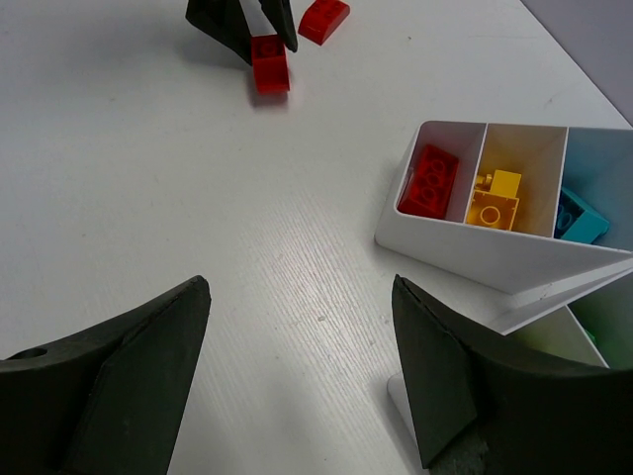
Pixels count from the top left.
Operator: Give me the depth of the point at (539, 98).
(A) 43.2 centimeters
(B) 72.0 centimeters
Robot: (A)
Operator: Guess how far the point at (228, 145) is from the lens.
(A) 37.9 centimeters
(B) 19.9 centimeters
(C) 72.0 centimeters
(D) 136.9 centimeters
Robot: (A)
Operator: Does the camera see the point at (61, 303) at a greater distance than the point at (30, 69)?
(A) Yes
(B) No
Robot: (B)
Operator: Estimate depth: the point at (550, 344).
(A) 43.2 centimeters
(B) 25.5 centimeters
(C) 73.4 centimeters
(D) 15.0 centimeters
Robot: (B)
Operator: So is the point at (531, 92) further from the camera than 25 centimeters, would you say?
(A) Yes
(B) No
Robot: (A)
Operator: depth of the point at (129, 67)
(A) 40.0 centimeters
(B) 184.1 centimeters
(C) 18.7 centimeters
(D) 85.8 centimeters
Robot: (A)
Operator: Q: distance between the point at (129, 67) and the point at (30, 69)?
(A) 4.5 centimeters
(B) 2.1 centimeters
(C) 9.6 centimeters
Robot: (C)
